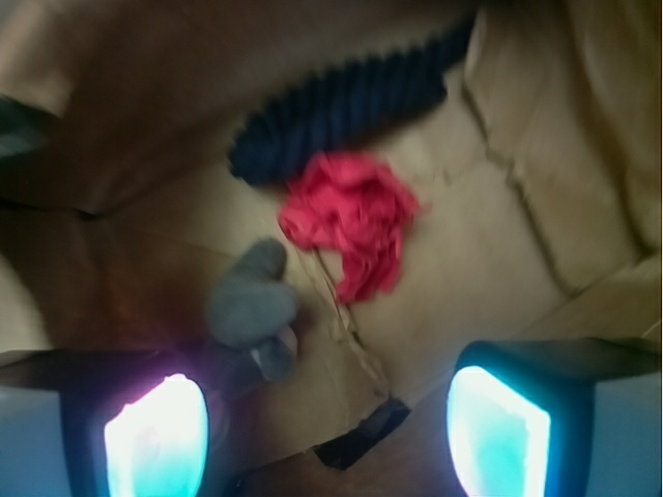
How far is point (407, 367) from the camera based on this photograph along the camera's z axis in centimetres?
16.6

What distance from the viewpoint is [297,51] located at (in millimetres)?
152

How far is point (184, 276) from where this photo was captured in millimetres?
170

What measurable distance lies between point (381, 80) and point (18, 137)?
0.125 metres

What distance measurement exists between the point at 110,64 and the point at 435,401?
0.648 feet

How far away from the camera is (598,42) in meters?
0.122

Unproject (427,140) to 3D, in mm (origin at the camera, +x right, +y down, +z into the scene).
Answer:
(55, -55, 165)

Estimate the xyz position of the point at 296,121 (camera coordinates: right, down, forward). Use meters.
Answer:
(-0.007, -0.052, 0.133)

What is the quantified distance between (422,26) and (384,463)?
21.3cm

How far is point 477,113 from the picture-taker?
160 millimetres

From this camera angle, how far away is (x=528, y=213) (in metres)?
0.163

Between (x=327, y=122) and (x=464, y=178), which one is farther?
(x=464, y=178)

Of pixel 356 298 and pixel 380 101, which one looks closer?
pixel 380 101

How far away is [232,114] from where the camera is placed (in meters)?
0.162

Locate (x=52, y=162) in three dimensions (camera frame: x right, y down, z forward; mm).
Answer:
(-104, -36, 128)

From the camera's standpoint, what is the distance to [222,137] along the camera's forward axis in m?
0.166

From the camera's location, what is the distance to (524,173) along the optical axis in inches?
6.31

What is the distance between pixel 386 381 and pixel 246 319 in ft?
0.266

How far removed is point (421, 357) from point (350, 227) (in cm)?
8.5

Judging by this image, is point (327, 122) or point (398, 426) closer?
point (327, 122)

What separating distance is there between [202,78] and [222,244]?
0.075 m
